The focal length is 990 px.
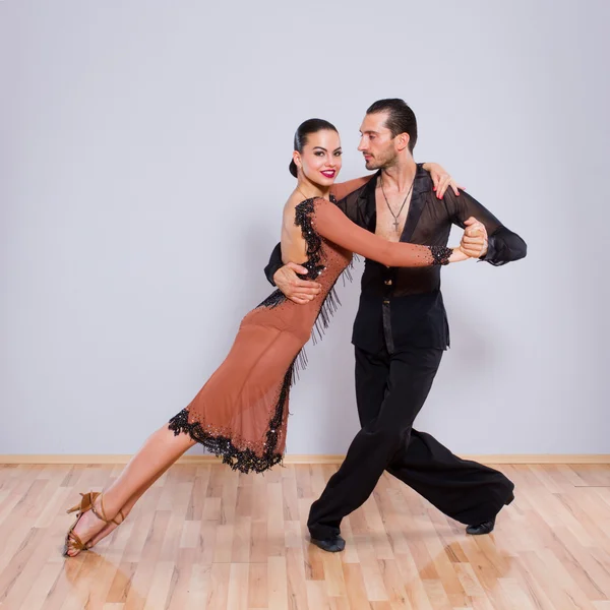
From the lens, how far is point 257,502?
4168mm

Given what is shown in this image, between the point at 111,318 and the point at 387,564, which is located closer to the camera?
the point at 387,564

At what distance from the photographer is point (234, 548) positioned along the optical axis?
3672 mm

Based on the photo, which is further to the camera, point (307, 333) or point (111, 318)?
point (111, 318)

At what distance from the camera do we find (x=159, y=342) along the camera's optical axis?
4656 millimetres

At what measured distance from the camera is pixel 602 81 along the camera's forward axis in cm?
454

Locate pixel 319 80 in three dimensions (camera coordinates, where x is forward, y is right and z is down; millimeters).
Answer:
(4473, 66, -1008)

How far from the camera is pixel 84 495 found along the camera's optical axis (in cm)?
364

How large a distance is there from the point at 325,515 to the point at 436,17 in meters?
2.28

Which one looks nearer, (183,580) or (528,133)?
(183,580)

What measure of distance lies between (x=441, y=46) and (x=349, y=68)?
1.41 feet

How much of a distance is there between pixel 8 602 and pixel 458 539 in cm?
164

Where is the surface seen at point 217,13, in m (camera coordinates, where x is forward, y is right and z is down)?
(4.43, -0.39, -1.30)

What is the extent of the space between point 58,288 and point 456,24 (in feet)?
7.14

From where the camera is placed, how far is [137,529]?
384 cm

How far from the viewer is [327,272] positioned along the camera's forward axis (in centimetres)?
355

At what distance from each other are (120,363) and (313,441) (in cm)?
98

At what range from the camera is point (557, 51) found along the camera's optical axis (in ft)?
14.8

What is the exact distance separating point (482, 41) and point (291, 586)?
2.56 meters

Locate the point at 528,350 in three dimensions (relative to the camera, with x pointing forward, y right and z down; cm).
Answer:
(471, 106, 21)

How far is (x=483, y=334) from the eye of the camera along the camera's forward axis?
4684mm
